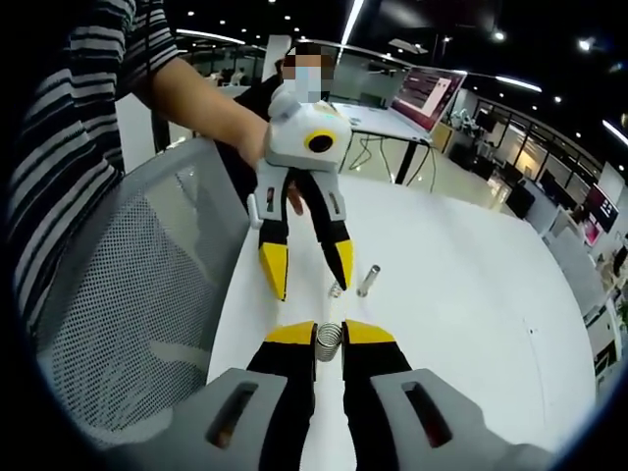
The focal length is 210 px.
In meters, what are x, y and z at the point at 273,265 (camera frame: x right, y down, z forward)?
(-0.039, 0.026, 0.163)

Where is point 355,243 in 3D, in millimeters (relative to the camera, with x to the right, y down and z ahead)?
(58, 19, 356)

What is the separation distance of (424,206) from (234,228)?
462 millimetres

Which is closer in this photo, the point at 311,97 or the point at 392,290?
the point at 311,97

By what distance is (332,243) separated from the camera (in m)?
0.195

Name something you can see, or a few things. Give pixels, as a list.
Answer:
- grey mesh chair [147, 294]

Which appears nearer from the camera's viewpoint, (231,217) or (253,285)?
(253,285)

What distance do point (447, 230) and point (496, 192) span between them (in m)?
4.610

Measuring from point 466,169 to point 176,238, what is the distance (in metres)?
5.257

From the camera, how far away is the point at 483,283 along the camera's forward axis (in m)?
0.328

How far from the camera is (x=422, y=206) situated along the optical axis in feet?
1.656

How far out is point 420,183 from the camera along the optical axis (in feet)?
8.649

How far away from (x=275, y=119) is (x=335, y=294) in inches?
8.74

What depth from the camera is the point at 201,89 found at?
0.195 m

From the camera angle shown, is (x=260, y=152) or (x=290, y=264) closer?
(x=260, y=152)

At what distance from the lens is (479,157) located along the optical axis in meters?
3.464

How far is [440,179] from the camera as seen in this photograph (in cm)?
289.8

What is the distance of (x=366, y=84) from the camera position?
4.048 meters
